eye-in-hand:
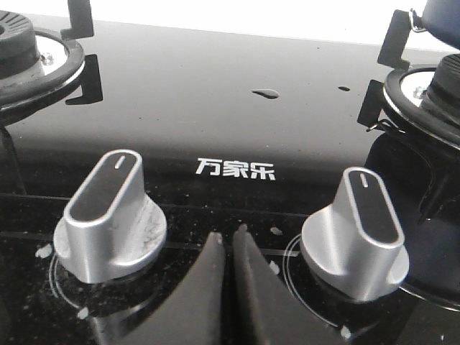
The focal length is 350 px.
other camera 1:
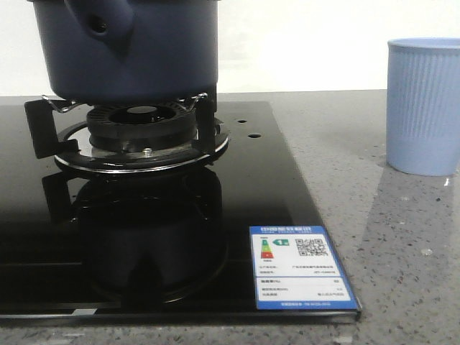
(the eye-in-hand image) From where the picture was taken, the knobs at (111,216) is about 5 inches away.
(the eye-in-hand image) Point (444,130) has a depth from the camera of 10 inches.
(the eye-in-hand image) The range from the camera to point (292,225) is 7 inches.
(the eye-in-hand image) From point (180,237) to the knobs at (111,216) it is 2 inches.
